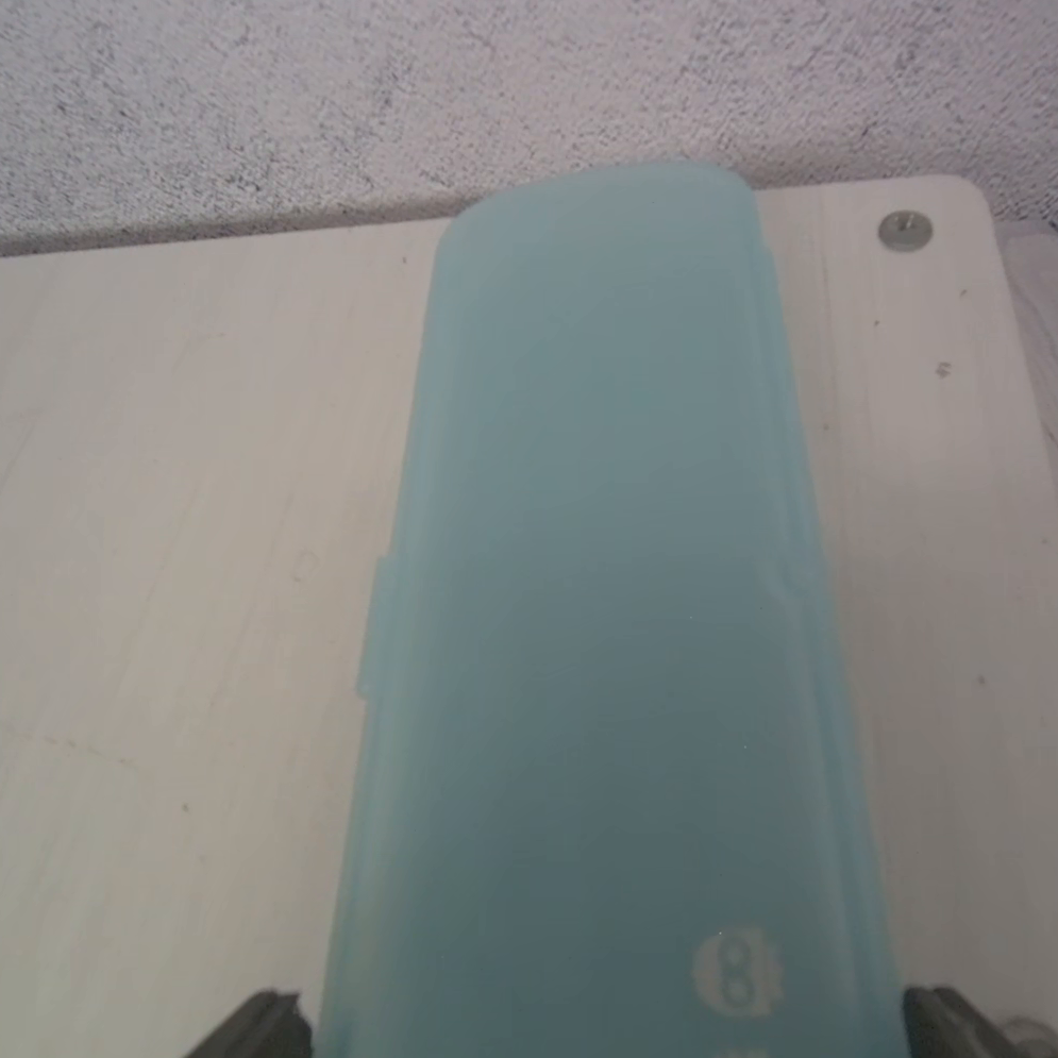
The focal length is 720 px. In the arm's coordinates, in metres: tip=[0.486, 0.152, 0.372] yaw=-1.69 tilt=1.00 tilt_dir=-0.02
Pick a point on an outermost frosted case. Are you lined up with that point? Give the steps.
Outermost frosted case: at (610, 989)
Going straight down, the gripper lands at: (607, 998)
Offset right in the picture ≈ 0.001 m
Offset up in the picture ≈ 0.000 m
Picture right, in the arm's axes = (cos(yaw), sin(yaw)) = (cos(-1.69), sin(-1.69)) = (-0.119, -0.993)
Picture up, in the arm's axes = (-sin(yaw), cos(yaw)) = (0.993, -0.119)
Move = offset right · picture right + offset up · picture up = 0.001 · (-0.119, -0.993) + 0.000 · (0.993, -0.119) = (0.000, -0.001) m
New position = tip + move = (0.486, 0.152) + (0.000, -0.001) = (0.486, 0.151) m
Length of the move = √(0.000² + (-0.001)²) = 0.001 m
Lined up (within 0.02 m)? 0.001 < 0.02, so yes
